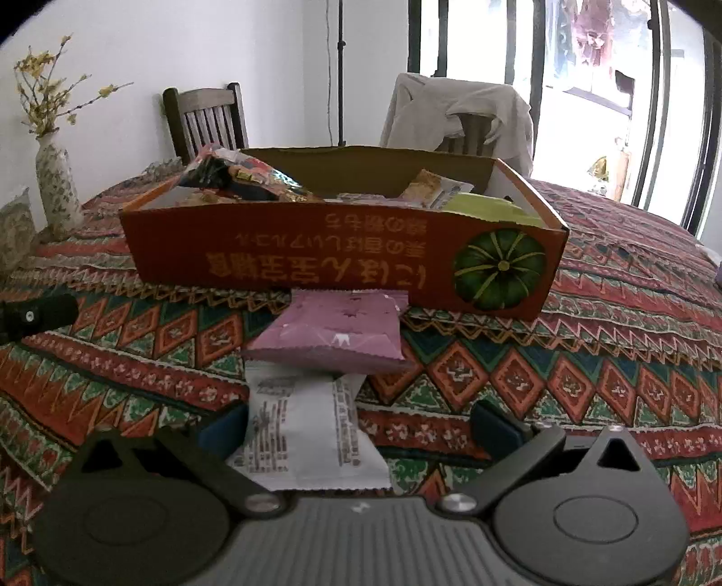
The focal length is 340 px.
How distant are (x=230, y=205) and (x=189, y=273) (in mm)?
78

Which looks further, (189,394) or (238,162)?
(238,162)

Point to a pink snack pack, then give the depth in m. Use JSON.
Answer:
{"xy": [334, 333], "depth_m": 0.143}

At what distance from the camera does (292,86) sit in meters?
1.421

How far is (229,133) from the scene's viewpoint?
987 millimetres

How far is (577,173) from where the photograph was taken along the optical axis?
2.808 m

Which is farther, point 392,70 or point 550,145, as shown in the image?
point 550,145

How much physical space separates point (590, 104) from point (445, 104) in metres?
2.932

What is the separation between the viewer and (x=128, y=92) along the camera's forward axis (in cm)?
53.1

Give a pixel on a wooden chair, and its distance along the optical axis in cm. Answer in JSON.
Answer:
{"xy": [205, 117], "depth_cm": 83.1}

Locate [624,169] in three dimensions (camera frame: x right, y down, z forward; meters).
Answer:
(2.916, -1.745, 2.567)

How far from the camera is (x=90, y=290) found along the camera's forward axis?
0.248m

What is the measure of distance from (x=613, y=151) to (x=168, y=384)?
4.250 meters

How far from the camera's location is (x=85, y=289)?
0.822 feet

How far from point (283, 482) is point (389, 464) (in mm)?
51

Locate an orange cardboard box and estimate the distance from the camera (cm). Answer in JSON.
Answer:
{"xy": [343, 266], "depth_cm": 21.0}

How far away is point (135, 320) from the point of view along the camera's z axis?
0.698 feet

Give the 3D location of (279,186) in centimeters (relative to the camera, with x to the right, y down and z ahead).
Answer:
(-7.2, -12.2, 27.0)

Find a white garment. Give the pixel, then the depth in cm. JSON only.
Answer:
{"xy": [455, 112], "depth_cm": 95.2}

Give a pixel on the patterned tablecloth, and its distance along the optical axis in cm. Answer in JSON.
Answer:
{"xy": [609, 360], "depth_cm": 18.3}

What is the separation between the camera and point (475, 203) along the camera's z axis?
182 mm
